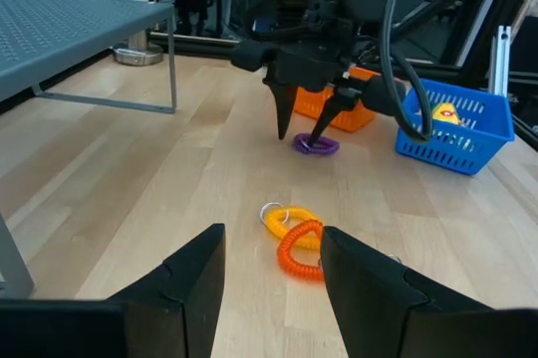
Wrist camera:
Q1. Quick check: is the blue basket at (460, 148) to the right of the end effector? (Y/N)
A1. Y

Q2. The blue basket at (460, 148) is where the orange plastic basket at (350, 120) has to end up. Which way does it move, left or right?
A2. right

